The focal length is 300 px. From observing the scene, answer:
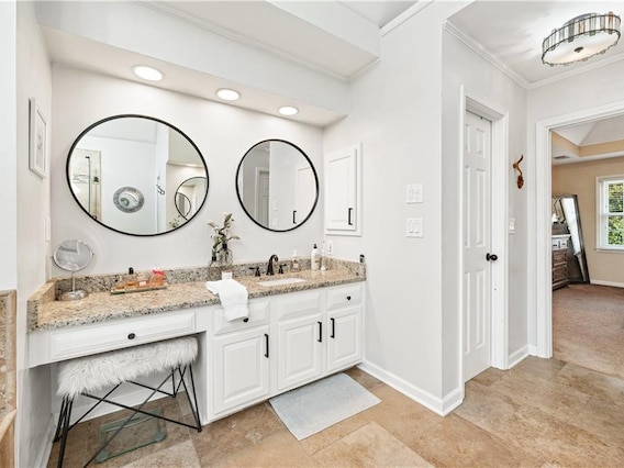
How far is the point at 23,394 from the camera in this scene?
4.18 ft

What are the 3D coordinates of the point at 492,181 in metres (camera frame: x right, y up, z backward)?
(1.53, 0.44, -2.49)

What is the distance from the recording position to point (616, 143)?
501 cm

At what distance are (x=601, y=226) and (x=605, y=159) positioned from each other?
1296mm

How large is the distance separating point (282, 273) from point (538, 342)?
2451 mm

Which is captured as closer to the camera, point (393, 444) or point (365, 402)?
point (393, 444)

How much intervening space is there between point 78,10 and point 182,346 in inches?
75.1

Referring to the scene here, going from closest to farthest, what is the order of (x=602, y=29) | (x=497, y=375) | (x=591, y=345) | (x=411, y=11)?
(x=602, y=29) < (x=411, y=11) < (x=497, y=375) < (x=591, y=345)

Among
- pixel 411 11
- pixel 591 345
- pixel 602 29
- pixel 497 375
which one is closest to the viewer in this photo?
pixel 602 29

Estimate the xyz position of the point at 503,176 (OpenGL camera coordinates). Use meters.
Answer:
(1.59, 0.48, -2.43)

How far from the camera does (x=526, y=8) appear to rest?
5.92ft

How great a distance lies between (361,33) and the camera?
2197 mm

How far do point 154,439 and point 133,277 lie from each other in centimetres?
99

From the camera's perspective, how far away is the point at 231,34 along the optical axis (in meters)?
2.01

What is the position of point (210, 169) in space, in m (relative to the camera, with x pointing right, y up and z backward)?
(-0.80, 0.51, -2.35)

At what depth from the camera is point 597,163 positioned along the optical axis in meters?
5.70

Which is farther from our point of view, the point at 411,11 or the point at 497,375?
the point at 497,375

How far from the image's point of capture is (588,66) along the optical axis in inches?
94.7

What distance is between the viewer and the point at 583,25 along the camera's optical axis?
64.9 inches

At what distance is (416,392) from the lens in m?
2.07

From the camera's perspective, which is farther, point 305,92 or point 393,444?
point 305,92

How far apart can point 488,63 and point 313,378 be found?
2.75 m

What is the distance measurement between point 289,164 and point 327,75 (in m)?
0.82
